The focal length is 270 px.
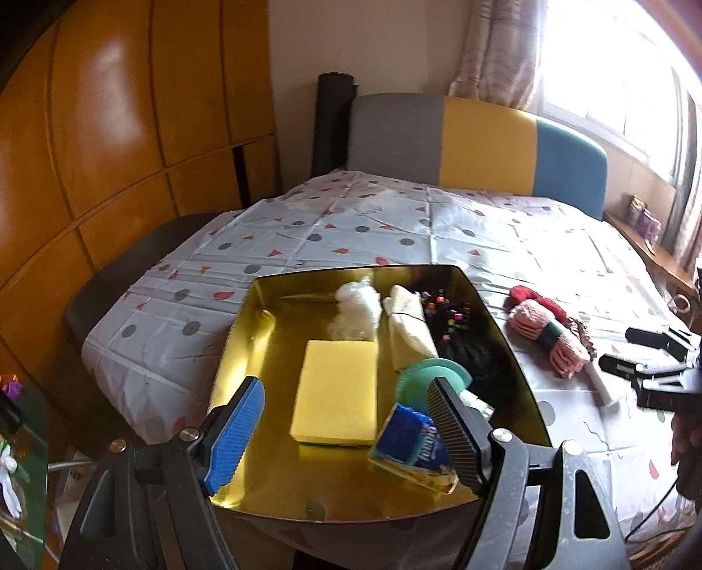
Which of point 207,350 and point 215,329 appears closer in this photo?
point 207,350

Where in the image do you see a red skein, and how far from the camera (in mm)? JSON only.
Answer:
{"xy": [521, 293], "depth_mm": 341}

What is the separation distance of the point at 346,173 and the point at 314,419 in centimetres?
86.8

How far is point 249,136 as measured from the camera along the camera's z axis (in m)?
1.062

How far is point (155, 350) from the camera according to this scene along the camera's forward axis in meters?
0.310

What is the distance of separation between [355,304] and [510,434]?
0.233 metres

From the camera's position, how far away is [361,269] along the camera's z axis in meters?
0.343

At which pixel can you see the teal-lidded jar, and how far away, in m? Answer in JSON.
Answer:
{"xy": [421, 377], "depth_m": 0.234}

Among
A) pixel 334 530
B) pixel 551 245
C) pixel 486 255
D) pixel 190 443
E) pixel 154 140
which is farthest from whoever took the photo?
pixel 154 140

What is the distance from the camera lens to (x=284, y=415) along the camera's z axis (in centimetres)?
24.6

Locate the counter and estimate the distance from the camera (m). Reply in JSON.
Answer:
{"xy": [351, 228], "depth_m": 0.545}

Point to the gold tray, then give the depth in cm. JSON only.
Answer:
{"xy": [246, 333], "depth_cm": 30.2}

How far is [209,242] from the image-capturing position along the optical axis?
0.555 meters

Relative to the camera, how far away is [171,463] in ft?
0.180

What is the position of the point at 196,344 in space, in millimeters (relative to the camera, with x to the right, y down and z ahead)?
(-199, 51, 321)

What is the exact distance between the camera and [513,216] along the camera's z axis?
654 mm

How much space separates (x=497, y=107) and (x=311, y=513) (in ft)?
4.094

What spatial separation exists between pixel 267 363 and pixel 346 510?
181 mm

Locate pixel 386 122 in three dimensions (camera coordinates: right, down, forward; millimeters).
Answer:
(165, -729, 879)

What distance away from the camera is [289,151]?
1.320m

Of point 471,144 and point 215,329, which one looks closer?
point 215,329
